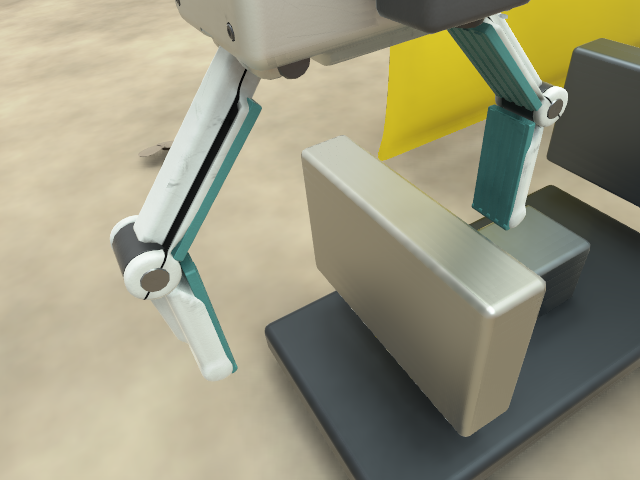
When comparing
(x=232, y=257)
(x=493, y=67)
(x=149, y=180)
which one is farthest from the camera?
(x=149, y=180)

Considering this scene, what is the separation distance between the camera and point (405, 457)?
24.9 cm

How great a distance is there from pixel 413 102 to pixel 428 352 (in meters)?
0.29

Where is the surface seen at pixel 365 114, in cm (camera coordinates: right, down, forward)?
(5.9, -16.3, 62.0)

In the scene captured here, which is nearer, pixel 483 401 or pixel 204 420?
pixel 483 401

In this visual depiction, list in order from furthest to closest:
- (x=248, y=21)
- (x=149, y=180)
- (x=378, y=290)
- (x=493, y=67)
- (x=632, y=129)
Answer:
(x=149, y=180) → (x=632, y=129) → (x=378, y=290) → (x=493, y=67) → (x=248, y=21)

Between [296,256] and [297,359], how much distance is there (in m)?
0.14

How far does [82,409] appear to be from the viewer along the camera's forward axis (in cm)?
33.2

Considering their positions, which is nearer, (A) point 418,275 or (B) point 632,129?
(A) point 418,275

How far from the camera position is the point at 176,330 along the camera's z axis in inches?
6.72

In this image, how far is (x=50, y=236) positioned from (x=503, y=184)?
445 millimetres

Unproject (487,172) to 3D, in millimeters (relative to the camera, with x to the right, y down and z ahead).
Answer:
(82, -33, 233)

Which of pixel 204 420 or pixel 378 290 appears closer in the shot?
pixel 378 290

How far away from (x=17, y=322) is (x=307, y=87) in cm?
48.1

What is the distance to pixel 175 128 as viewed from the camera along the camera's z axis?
641 millimetres

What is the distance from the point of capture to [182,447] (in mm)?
304

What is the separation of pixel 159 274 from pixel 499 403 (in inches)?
6.28

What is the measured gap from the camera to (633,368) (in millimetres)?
291

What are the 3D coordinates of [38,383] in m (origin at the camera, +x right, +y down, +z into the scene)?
(-0.207, 0.106, 0.352)

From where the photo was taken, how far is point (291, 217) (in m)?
0.47

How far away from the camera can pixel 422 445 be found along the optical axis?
9.96 inches

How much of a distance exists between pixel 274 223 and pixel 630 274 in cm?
29.5

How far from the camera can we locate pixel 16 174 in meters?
0.59
